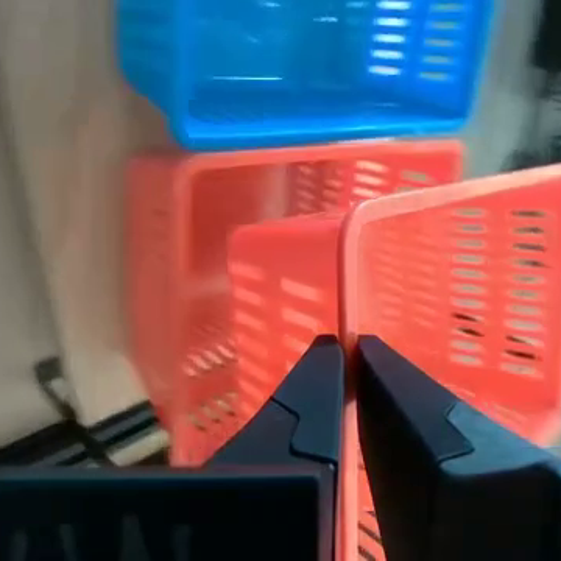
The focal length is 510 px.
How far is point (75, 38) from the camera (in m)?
0.198
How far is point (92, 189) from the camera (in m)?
0.227
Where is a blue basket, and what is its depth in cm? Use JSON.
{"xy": [267, 72], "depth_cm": 27.0}
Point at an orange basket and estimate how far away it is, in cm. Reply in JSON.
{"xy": [169, 289], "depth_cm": 20.2}
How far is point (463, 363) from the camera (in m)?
0.208
